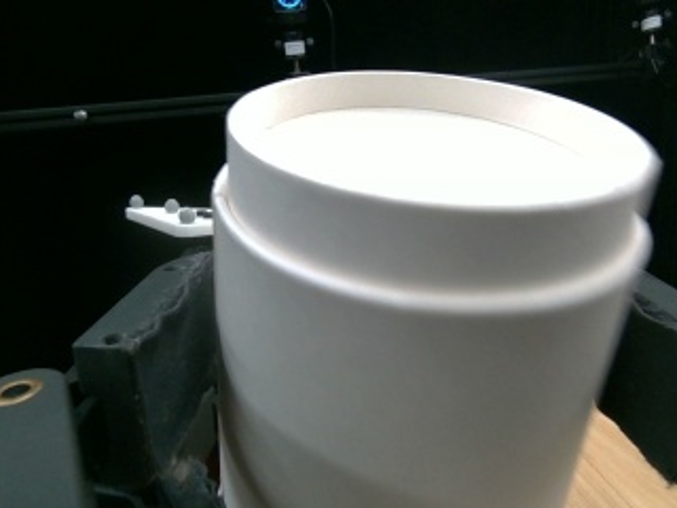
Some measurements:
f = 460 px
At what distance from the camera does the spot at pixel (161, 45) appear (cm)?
100.7 centimeters
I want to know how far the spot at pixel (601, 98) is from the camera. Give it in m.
1.172 meters
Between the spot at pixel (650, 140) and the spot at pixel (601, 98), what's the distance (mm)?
192 millimeters
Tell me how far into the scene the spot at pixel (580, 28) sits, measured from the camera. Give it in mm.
1181 millimeters
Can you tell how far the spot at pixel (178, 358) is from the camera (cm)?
7.8 centimeters
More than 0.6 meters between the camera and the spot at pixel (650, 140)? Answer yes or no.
yes
